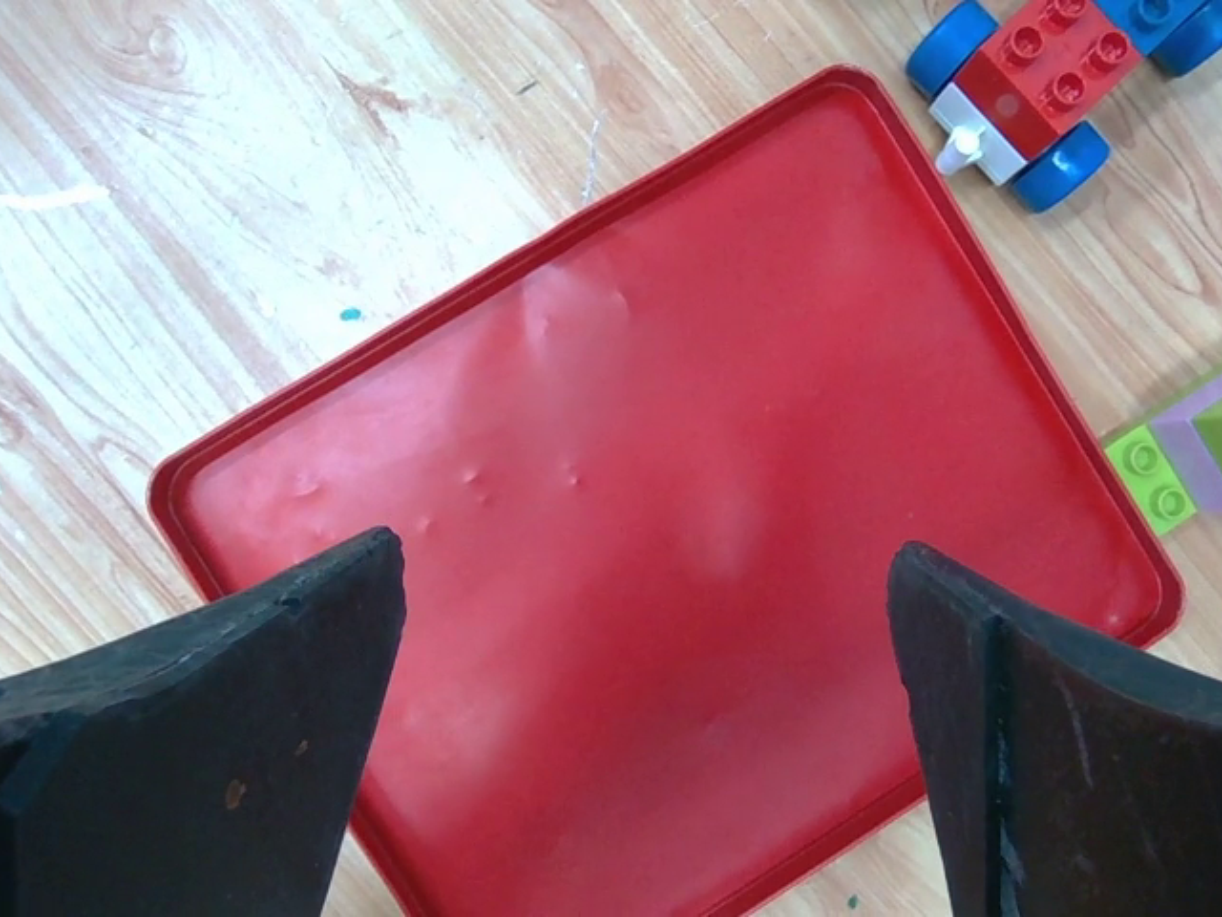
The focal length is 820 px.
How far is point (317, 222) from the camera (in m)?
0.24
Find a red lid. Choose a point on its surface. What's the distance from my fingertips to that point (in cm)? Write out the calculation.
Where the fingertips would meet: at (644, 553), depth ≈ 14.9 cm
Red lid: at (728, 396), depth ≈ 25.0 cm
Ahead = object depth − fingertip depth = 25.0 − 14.9 = 10.1 cm
Right of the fingertips ≈ 2.1 cm
Down from the fingertips ≈ -3.5 cm
Straight-line distance = √(ahead² + right² + down²) = √(10.1² + 2.1² + (-3.5)²) = 10.9 cm
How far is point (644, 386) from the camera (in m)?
0.25
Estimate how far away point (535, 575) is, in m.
0.24
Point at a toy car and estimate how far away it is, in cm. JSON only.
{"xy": [1014, 81], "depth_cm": 21.2}
